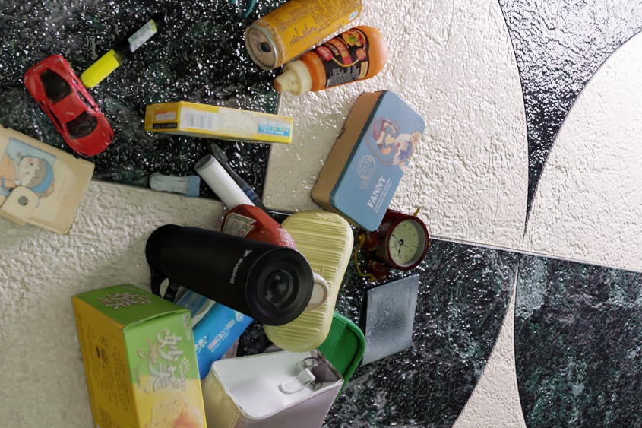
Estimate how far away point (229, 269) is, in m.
0.65
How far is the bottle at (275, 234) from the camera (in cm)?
72.1
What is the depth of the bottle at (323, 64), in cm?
84.7
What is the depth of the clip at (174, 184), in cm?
77.6
